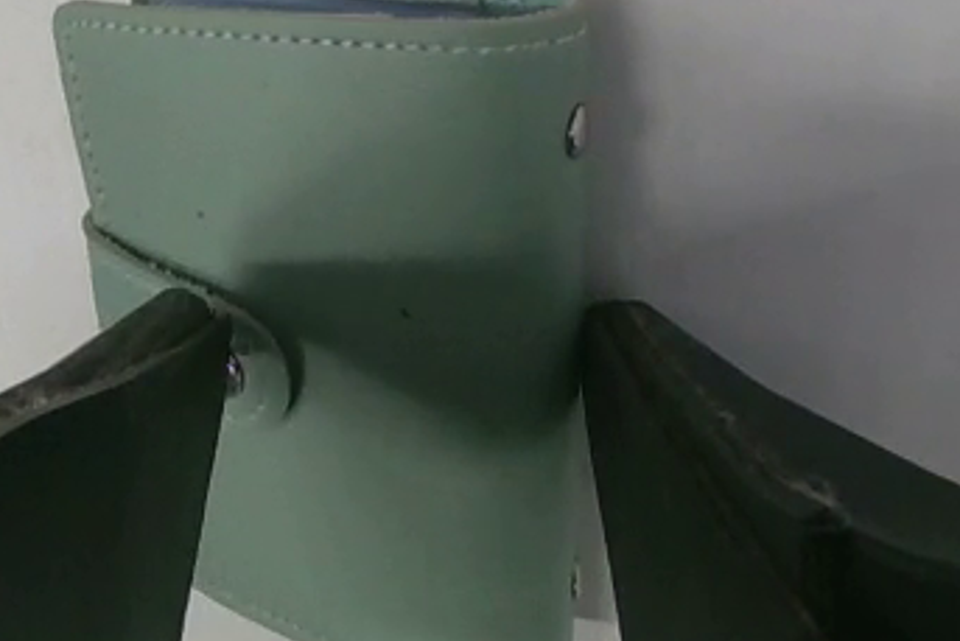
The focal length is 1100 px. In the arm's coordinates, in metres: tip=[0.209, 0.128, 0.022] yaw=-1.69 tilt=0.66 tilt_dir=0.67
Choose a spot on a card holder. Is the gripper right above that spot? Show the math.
Card holder: at (348, 326)
Where the gripper would land: (402, 314)
Gap right in the image: about -0.005 m
Gap up in the image: about -0.001 m
Image right, in the arm's axes = (cos(yaw), sin(yaw)) = (cos(-1.69), sin(-1.69)) = (-0.119, -0.993)
Image up, in the arm's axes = (-sin(yaw), cos(yaw)) = (0.993, -0.119)
Move = gap right * image right + gap up * image up = -0.005 * (-0.119, -0.993) + (-0.001) * (0.993, -0.119) = (0.000, 0.005) m
New position = tip + move = (0.209, 0.128) + (0.000, 0.005) = (0.209, 0.133) m
Distance to move = sqrt(0.000^2 + 0.005^2) = 0.005 m
Lined up (within 0.02 m)? 0.005 < 0.02, so yes
